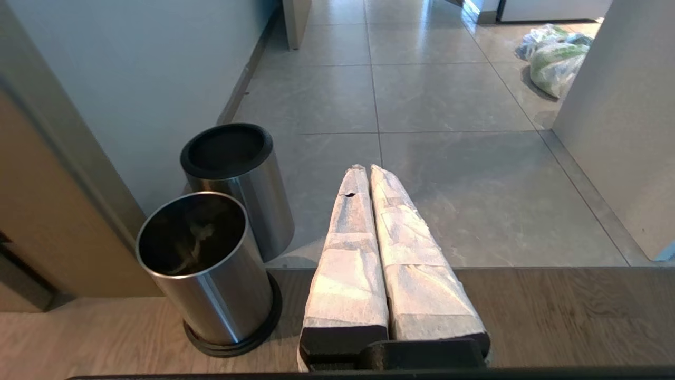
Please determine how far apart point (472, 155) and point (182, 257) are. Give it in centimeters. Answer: 99 cm
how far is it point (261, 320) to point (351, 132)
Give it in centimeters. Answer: 82 cm
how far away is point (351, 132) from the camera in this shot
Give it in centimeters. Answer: 135 cm
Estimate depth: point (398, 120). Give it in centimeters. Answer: 140 cm
